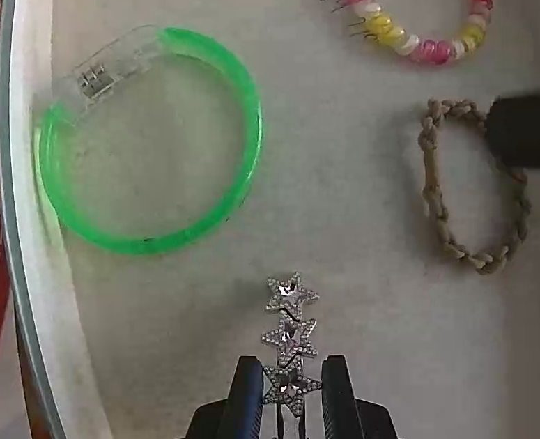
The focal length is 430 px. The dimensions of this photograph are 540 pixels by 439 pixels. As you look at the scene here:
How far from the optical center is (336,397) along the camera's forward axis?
9.7 centimetres

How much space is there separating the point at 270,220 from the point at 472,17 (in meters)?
0.115

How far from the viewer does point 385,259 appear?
5.53 inches

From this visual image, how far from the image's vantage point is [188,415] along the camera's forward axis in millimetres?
137

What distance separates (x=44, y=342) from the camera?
113 millimetres

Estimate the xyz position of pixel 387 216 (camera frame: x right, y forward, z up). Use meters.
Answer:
(0.039, 0.141, 0.001)

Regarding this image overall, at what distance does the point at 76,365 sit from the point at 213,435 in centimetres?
6.9

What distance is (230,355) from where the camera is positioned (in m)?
0.137

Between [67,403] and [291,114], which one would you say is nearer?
[67,403]

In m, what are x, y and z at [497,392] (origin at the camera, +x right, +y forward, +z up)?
(0.087, 0.139, -0.065)

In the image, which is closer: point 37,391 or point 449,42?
point 37,391

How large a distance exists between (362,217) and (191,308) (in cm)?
6.4

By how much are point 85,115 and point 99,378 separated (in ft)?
0.307

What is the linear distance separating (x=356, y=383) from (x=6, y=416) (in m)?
0.380

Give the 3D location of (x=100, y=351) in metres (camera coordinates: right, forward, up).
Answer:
(-0.060, 0.138, -0.045)

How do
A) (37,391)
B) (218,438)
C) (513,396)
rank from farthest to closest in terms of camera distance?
1. (513,396)
2. (37,391)
3. (218,438)

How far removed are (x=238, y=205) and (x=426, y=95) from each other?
0.078 meters

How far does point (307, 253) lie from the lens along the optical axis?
0.140 metres

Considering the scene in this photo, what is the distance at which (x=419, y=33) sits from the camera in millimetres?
145

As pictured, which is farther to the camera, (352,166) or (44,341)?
(352,166)

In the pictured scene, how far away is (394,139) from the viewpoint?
14.3cm

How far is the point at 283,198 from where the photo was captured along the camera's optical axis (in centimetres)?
14.1

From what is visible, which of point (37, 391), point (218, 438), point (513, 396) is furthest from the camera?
point (513, 396)
